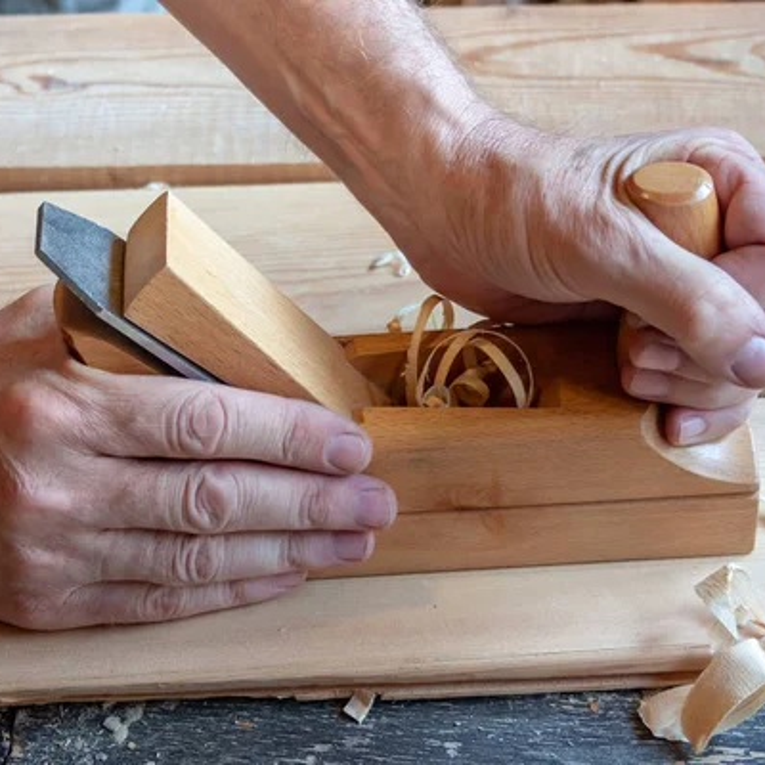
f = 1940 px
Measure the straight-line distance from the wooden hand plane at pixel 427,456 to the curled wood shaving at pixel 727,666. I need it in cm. 10.9 cm
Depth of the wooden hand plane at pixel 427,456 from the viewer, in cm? 58.7 cm
